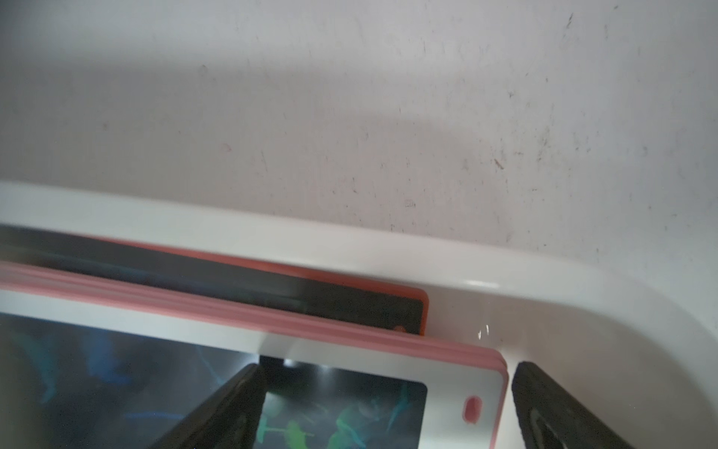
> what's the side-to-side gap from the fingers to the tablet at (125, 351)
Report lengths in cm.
Left 8.8 centimetres.
